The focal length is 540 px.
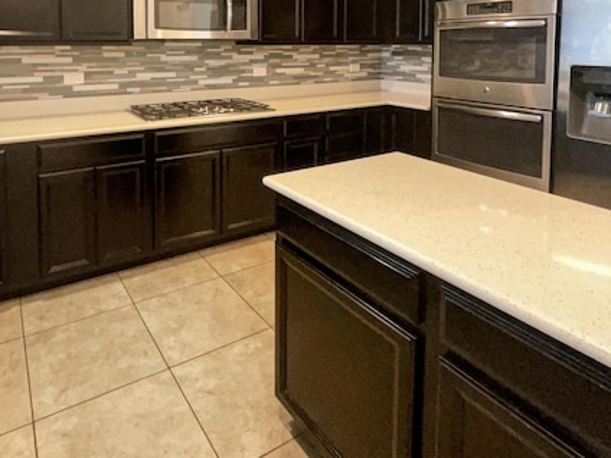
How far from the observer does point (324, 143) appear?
4.09m

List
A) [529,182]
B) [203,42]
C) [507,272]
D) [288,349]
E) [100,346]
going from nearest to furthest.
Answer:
1. [507,272]
2. [288,349]
3. [100,346]
4. [529,182]
5. [203,42]

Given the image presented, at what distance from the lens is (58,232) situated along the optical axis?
2.93 m

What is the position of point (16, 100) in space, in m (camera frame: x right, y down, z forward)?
(-1.77, -0.79, 3.17)

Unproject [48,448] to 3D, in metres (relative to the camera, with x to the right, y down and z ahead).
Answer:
(-0.90, 0.77, 1.86)

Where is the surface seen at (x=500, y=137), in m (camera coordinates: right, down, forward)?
(1.16, -0.55, 3.31)

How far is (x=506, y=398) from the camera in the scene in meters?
1.06

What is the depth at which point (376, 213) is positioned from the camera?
1.45 m

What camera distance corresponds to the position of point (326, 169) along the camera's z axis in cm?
194

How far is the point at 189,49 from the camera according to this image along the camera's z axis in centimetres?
388

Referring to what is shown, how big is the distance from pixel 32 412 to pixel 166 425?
54cm

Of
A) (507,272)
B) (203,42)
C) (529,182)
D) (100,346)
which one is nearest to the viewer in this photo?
(507,272)

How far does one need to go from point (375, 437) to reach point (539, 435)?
1.78ft

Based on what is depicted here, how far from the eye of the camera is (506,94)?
10.5ft

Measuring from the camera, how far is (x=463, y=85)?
11.4 feet

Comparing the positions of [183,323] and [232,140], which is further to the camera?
[232,140]

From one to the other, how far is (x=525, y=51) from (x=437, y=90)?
0.68 meters

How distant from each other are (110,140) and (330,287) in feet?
6.45

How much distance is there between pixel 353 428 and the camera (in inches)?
60.5

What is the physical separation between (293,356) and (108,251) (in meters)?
1.77

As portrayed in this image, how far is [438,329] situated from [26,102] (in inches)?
118

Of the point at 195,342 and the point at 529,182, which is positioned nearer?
the point at 195,342
